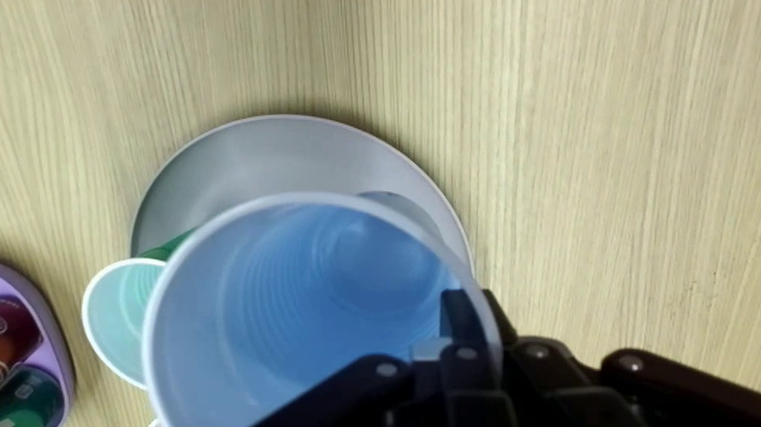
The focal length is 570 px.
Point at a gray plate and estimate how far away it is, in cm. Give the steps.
Location: (274, 153)
Edge pixels: (152, 183), (441, 192)
Size in the image = √((441 - 152)² + (192 - 183)²) = 289 px
Real size ≈ 20.7 cm
Distance = focal length · real size / size in the image = 570 · 20.7 / 289 = 40.8 cm
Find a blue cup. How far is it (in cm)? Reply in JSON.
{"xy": [299, 287], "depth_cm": 23.6}
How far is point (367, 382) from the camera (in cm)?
11.5
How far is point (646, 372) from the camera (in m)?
0.118
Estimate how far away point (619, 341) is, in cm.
44.3
